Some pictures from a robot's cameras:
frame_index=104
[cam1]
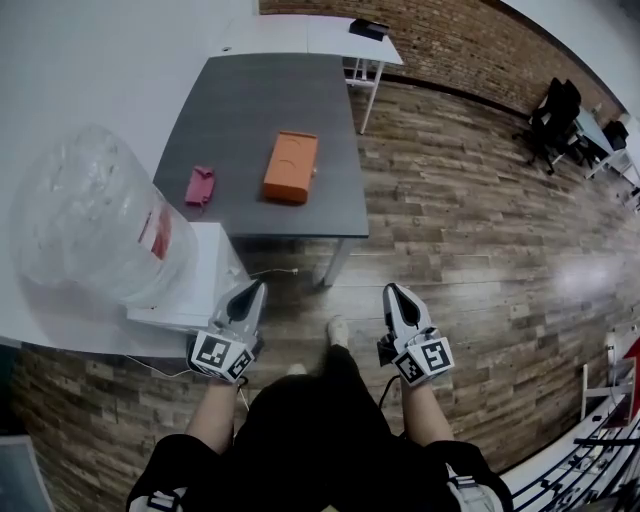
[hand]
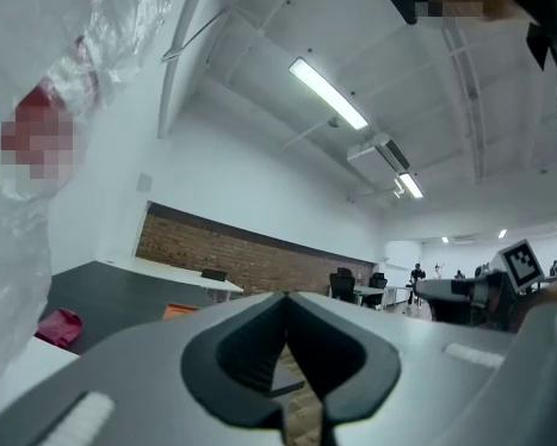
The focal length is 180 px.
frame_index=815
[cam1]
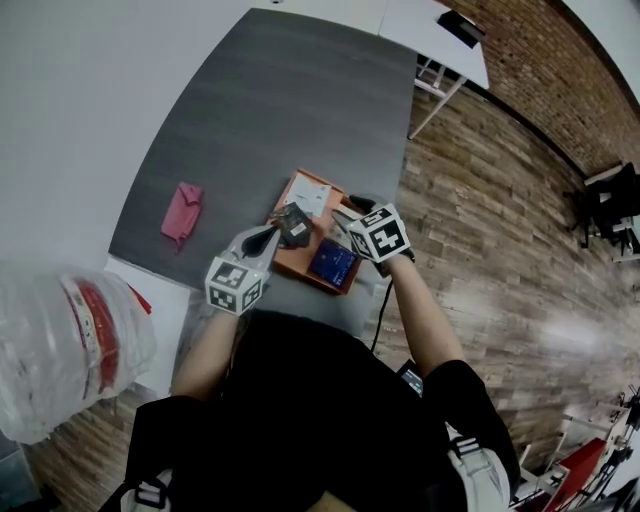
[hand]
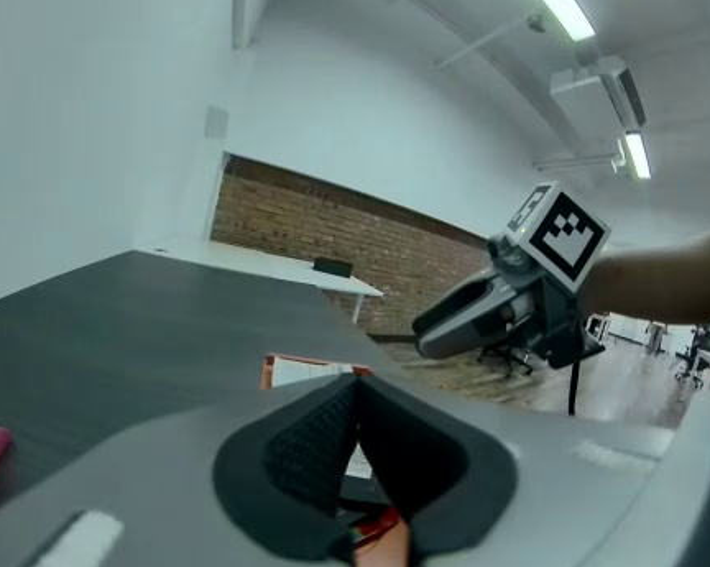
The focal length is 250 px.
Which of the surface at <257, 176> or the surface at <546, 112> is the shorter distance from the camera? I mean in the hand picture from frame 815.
Looks like the surface at <257, 176>.
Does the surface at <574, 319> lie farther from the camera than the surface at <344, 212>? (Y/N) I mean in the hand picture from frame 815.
N
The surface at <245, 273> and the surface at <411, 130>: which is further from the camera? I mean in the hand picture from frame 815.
The surface at <411, 130> lies farther out.
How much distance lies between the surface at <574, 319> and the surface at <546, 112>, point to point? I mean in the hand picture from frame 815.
Around 338 centimetres, point to point.
